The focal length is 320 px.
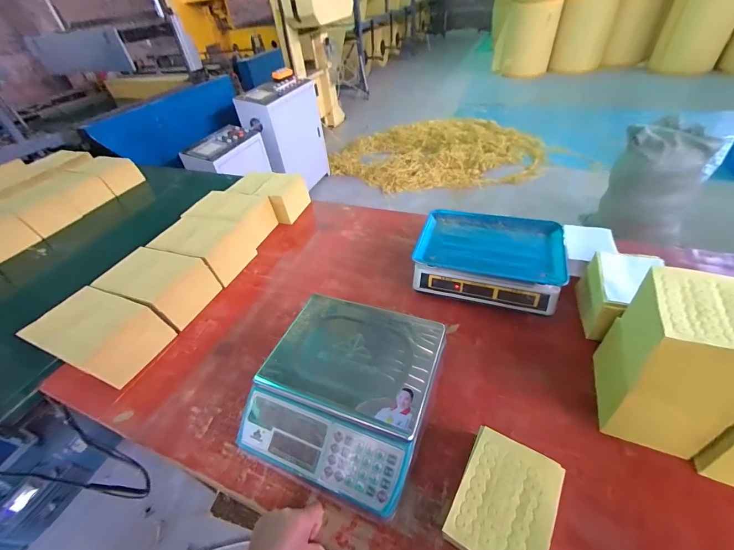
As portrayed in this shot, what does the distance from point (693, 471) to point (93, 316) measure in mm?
1176

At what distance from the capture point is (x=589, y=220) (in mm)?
2128

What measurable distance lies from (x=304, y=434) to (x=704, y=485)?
607mm

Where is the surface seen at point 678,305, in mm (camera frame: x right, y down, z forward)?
(430, 42, 443)

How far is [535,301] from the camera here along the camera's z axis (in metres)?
0.69

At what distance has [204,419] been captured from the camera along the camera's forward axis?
2.061 feet

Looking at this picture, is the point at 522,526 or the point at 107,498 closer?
the point at 522,526

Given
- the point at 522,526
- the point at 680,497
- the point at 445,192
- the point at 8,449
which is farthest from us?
the point at 445,192

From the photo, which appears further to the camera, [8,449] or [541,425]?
[8,449]

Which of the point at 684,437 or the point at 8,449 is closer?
the point at 684,437

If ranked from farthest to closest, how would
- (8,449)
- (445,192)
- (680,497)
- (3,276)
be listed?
(445,192) → (3,276) → (8,449) → (680,497)

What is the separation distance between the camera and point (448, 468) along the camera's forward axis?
1.730 ft

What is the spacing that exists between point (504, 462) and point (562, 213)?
7.275 feet

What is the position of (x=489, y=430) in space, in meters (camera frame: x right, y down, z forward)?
(0.191, 0.243, 0.501)

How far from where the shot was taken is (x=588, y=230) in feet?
2.74

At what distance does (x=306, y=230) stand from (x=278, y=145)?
159.4 cm

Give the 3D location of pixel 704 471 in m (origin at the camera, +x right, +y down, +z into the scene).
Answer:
(0.501, 0.291, 0.476)

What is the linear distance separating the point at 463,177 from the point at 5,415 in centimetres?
285.3

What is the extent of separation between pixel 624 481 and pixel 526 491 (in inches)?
6.19

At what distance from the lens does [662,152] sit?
1.69 m

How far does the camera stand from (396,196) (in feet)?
8.88

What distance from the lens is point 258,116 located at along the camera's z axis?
231.7 cm

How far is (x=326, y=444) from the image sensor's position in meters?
0.51
